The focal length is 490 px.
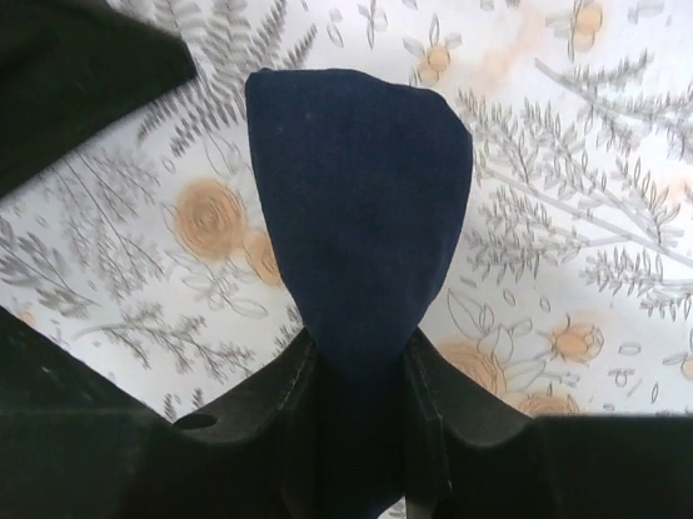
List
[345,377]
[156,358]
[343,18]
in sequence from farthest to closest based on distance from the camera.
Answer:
[156,358] > [343,18] > [345,377]

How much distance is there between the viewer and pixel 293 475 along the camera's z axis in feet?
0.262

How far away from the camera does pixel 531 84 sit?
201mm

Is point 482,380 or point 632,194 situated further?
point 482,380

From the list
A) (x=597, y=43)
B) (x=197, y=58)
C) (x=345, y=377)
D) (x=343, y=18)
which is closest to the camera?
(x=345, y=377)

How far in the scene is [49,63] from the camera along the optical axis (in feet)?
0.363

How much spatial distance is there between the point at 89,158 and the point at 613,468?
0.291m

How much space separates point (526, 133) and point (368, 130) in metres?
0.112

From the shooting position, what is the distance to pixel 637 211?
196 millimetres

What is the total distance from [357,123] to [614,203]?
133mm

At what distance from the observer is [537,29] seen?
198mm

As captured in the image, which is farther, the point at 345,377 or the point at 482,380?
the point at 482,380

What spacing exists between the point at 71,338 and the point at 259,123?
22.9 centimetres

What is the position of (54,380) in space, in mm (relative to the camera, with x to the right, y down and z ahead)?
(-174, 72, 296)

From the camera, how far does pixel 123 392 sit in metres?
0.282

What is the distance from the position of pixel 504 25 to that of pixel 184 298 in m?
0.201

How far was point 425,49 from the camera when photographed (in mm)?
212

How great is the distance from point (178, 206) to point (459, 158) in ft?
0.570

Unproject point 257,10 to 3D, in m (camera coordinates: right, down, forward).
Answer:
(-0.042, -0.116, 0.231)

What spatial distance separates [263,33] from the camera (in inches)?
9.12

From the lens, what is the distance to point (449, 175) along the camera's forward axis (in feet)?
0.409

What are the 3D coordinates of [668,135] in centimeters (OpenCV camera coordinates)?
(12.8, -4.9, 18.9)

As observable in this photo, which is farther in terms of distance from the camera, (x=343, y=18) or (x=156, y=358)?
(x=156, y=358)
